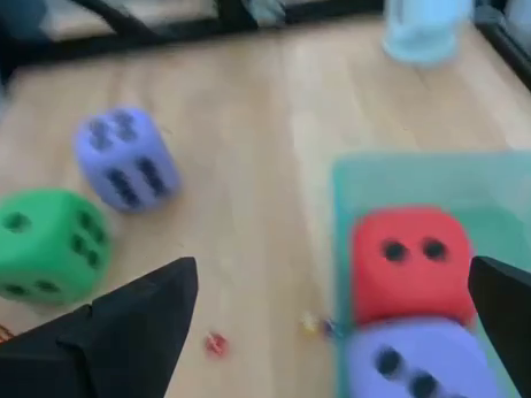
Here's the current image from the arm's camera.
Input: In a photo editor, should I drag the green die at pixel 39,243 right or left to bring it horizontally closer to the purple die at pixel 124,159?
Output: right
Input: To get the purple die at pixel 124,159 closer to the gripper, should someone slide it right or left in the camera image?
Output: right
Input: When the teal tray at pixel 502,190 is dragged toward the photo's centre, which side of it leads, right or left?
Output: left
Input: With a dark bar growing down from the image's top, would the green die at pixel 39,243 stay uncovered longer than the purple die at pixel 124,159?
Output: yes
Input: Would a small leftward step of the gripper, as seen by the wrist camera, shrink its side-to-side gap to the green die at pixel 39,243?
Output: yes
